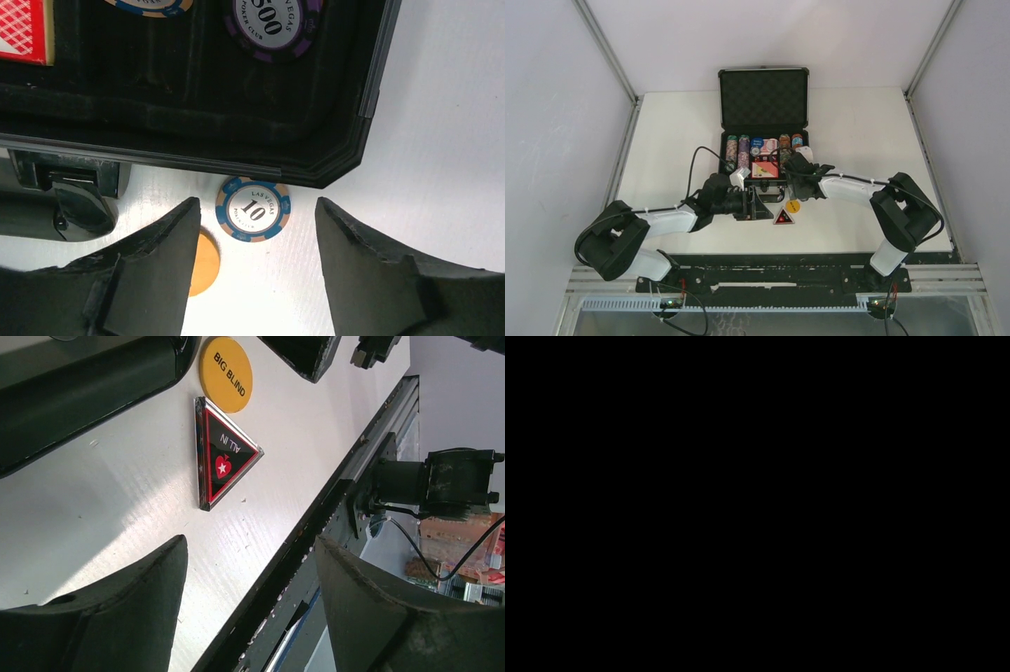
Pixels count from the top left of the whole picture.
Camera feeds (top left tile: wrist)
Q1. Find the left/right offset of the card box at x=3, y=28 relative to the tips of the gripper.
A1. Left 87 millimeters.

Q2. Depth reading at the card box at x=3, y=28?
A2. ~104 millimeters.

